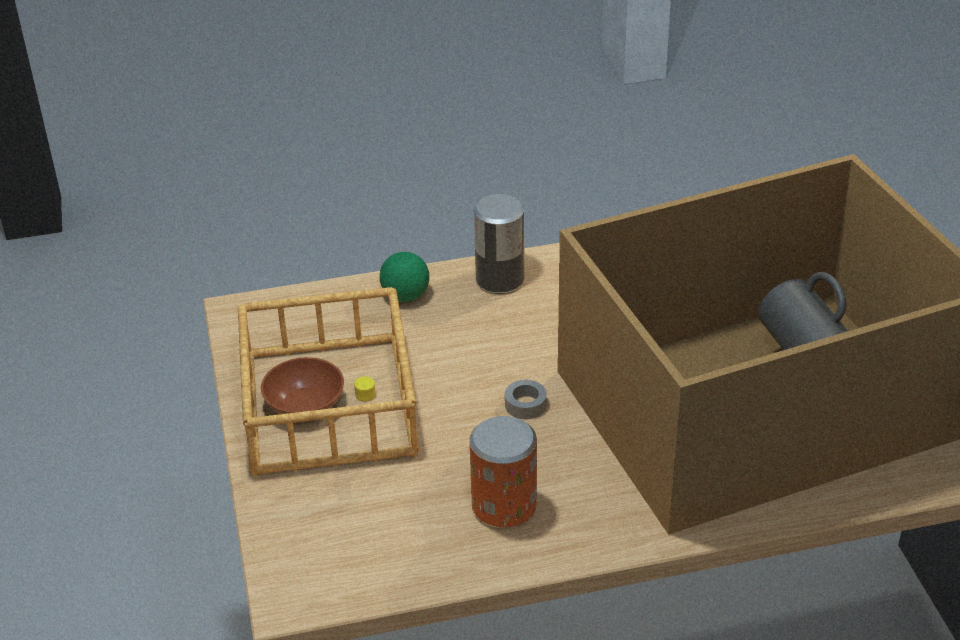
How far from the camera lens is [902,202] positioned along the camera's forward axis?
1792mm

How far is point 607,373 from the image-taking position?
1.737 meters

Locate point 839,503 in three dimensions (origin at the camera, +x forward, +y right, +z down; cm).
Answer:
(171.8, 40.9, 20.9)

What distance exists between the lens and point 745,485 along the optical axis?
168.7 centimetres

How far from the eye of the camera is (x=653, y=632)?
8.534ft

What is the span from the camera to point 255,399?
6.102 feet

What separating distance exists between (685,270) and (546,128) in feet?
6.689

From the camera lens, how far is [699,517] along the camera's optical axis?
168.9cm

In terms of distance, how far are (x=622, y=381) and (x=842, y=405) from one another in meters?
0.243

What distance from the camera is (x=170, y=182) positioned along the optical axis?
370.5 centimetres

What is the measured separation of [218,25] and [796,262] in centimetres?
275.8

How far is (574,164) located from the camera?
3730 mm

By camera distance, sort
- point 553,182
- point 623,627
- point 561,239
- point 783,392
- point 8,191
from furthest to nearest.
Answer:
point 553,182 > point 8,191 > point 623,627 > point 561,239 > point 783,392

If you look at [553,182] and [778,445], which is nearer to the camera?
[778,445]

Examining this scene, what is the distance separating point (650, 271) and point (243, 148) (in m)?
2.161

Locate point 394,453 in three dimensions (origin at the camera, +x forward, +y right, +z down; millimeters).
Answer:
(1780, -101, 157)

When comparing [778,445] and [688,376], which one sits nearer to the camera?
[778,445]
